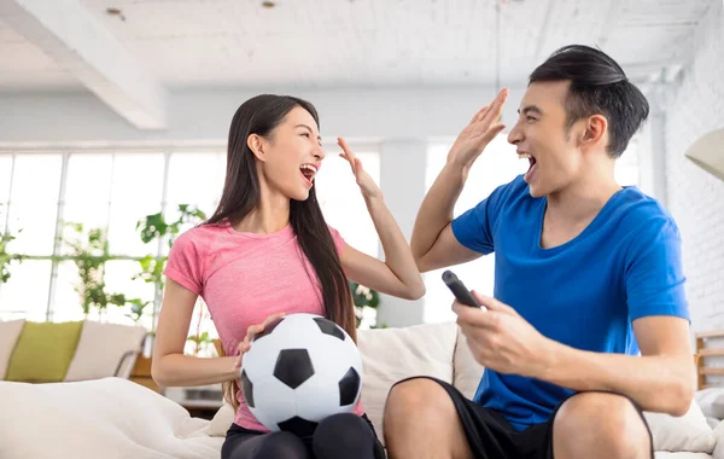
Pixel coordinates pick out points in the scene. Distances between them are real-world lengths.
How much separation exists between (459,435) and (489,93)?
6019mm

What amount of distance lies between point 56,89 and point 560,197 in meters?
7.07

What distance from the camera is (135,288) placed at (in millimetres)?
7172

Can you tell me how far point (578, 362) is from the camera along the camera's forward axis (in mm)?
1064

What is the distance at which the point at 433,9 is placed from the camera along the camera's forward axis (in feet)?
17.7

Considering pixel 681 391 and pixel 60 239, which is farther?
pixel 60 239

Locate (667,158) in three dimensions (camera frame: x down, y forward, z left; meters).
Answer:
(-0.65, 6.45, -2.82)

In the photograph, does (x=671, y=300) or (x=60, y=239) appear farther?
(x=60, y=239)

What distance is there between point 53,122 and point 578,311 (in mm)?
7227

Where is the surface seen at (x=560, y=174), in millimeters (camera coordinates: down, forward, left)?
(-111, 1412, -401)

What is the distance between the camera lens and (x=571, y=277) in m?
1.33

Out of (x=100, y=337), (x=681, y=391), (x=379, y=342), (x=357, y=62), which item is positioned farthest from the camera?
(x=357, y=62)

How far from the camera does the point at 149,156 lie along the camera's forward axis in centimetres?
756

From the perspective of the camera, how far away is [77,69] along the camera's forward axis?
5.82 m

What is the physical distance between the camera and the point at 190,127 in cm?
727

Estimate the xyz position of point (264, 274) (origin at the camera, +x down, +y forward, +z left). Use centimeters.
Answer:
(10, 161, 22)

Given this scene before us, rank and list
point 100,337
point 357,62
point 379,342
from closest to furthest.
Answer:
point 379,342, point 100,337, point 357,62

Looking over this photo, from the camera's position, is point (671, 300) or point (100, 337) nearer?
point (671, 300)

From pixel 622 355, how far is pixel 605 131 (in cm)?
51

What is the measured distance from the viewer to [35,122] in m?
7.45

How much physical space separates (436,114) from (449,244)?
5.42 meters

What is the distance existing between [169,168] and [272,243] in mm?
6150

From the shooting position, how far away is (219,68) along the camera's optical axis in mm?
6641
